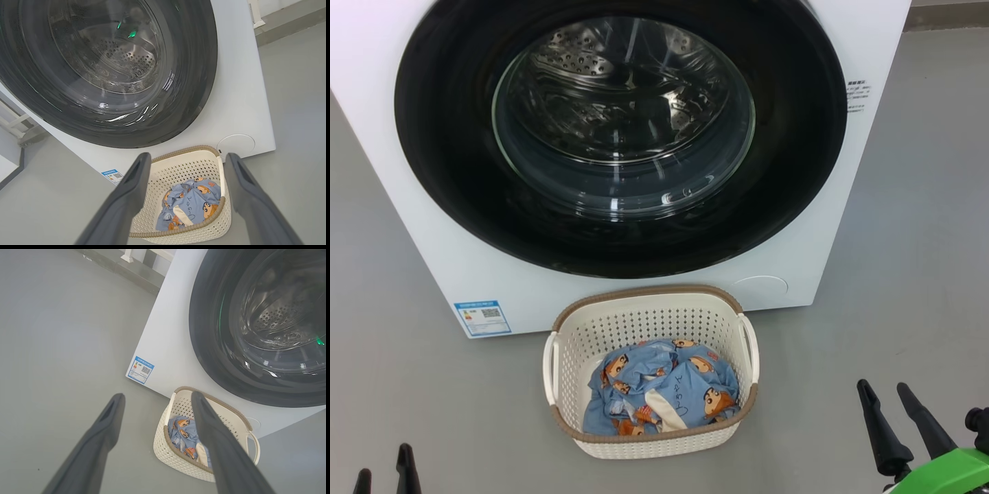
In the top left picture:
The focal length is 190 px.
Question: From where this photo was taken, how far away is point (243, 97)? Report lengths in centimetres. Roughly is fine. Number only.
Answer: 41

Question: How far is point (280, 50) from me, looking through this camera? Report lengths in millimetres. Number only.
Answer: 881

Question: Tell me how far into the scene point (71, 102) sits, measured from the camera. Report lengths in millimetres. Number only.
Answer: 477

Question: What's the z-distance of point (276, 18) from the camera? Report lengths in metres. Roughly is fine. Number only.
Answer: 1.00

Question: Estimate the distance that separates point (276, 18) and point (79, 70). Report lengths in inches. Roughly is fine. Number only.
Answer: 43

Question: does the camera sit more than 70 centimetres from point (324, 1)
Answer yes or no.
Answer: yes

